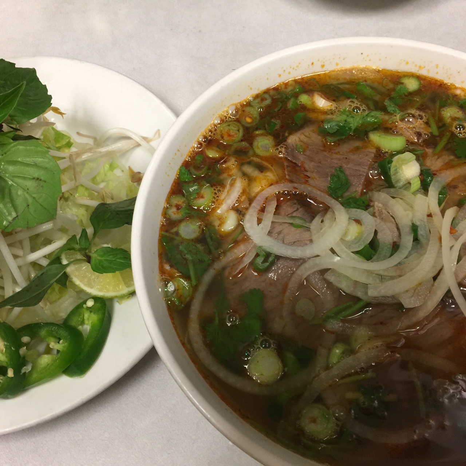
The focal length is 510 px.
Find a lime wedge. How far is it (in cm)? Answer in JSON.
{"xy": [98, 279], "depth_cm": 28.1}
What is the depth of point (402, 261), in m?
0.233
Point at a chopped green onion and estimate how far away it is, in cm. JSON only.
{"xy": [318, 422], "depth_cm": 22.0}
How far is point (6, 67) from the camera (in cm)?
25.8
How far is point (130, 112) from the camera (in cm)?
32.4
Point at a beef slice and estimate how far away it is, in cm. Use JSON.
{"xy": [276, 277], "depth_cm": 24.3}
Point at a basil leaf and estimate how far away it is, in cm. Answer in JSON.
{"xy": [112, 215], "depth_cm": 27.0}
